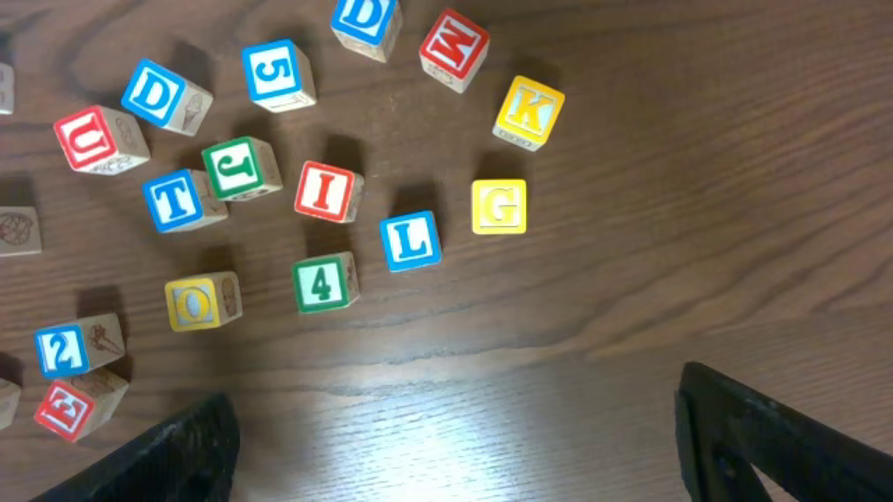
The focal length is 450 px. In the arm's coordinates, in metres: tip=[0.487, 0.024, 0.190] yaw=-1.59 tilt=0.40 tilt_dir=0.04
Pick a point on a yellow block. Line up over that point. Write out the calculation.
Yellow block: pixel (497, 194)
Where the gripper would land: (450, 295)
Error right in the image ≈ 0.026 m
Error up in the image ≈ 0.062 m
Image right, in the arm's axes = (cos(yaw), sin(yaw)) = (cos(-1.59), sin(-1.59)) = (-0.019, -1.000)
Image up, in the arm's axes = (-sin(yaw), cos(yaw)) = (1.000, -0.019)
Move = error right × image right + error up × image up = 0.026 × (-0.019, -1.000) + 0.062 × (1.000, -0.019) = (0.062, -0.027) m
New position = tip + move = (0.487, 0.024) + (0.062, -0.027) = (0.549, -0.003) m
Distance to move = √(0.062² + (-0.027)²) = 0.068 m
Lined up to begin with (within 0.02 m)? 0.068 ≥ 0.02, so no
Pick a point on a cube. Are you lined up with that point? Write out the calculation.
Cube: pixel (532, 106)
Where the gripper would land: (450, 295)
Error right in the image ≈ 0.044 m
Error up in the image ≈ 0.111 m
Image right, in the arm's axes = (cos(yaw), sin(yaw)) = (cos(-1.59), sin(-1.59)) = (-0.019, -1.000)
Image up, in the arm's axes = (-sin(yaw), cos(yaw)) = (1.000, -0.019)
Move = error right × image right + error up × image up = 0.044 × (-0.019, -1.000) + 0.111 × (1.000, -0.019) = (0.110, -0.046) m
New position = tip + move = (0.487, 0.024) + (0.110, -0.046) = (0.597, -0.022) m
Distance to move = √(0.110² + (-0.046)²) = 0.119 m
Lined up (within 0.02 m)? 0.119 ≥ 0.02, so no
